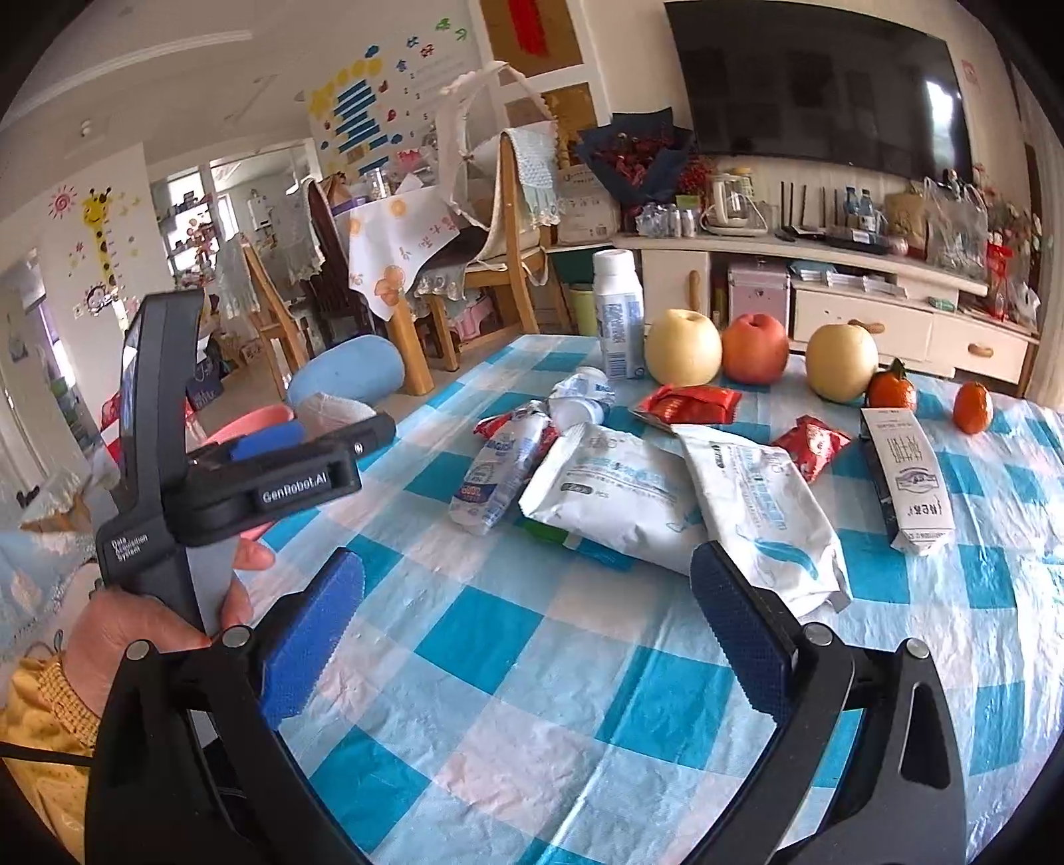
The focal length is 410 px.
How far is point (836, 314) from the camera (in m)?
1.021
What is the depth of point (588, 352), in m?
0.505
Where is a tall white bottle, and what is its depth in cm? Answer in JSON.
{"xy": [618, 293], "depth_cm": 37.7}
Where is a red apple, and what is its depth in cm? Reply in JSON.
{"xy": [755, 341], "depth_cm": 34.3}
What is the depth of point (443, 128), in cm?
107.1
